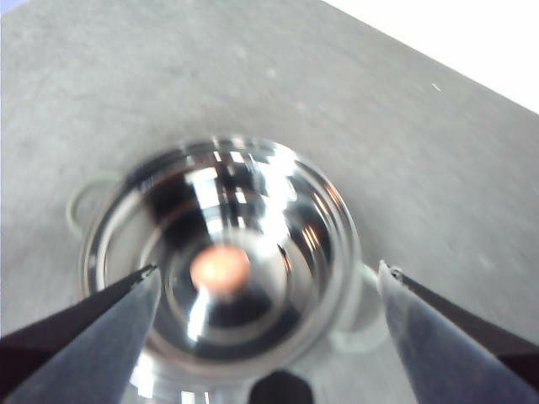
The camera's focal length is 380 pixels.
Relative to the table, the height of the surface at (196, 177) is 121 mm.
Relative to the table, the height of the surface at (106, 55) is 0 mm.
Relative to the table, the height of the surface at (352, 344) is 0 mm.
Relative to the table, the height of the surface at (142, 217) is 108 mm.
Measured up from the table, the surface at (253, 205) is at 87 mm.
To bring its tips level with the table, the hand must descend 308 mm.
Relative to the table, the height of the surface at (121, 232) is 115 mm.
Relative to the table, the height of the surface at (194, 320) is 40 mm.
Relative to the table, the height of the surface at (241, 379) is 132 mm.
